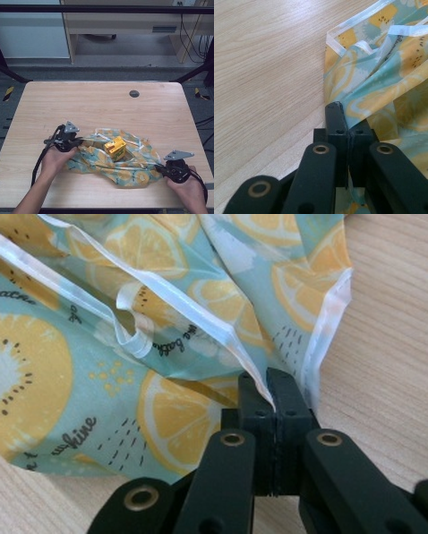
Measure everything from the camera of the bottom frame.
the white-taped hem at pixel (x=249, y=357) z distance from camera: 9.6 centimeters
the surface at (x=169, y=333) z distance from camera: 11.1 centimeters
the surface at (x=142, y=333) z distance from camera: 11.1 centimeters
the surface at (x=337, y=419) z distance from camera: 11.2 centimeters
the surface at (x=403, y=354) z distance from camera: 11.8 centimeters
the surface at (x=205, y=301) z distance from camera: 10.9 centimeters
